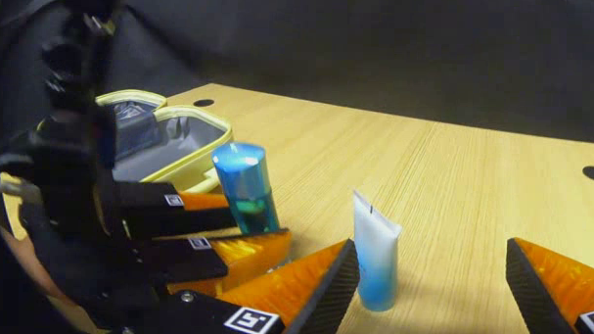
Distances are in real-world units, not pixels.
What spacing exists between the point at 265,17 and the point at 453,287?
0.660 metres

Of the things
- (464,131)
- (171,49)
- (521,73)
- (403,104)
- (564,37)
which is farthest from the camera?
(171,49)

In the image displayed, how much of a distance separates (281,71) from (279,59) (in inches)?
1.39

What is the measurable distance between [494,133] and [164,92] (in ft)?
3.372

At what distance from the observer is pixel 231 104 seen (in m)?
0.755

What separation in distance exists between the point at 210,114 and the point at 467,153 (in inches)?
16.86

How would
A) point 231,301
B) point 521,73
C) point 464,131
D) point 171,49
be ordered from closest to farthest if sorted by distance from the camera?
point 231,301
point 521,73
point 464,131
point 171,49

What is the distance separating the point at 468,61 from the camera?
1.493 ft

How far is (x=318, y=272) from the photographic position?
134mm

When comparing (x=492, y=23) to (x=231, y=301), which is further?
(x=492, y=23)

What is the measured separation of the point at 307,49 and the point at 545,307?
64.9cm

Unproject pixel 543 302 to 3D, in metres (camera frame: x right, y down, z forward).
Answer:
(0.074, 0.060, 0.076)

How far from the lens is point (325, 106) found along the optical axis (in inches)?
27.35

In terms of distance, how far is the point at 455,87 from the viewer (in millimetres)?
502

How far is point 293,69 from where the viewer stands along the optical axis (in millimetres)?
682

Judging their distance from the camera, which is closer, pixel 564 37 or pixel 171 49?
pixel 564 37

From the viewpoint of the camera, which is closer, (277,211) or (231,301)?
(231,301)

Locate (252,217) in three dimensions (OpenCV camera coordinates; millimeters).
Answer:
(-35, 42, 230)

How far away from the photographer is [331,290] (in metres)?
0.121

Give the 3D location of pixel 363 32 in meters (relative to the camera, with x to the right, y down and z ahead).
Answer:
(0.111, -0.281, 0.532)

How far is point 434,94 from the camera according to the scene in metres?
0.535

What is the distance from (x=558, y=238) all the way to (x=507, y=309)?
132 millimetres

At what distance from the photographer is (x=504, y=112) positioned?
1.566ft
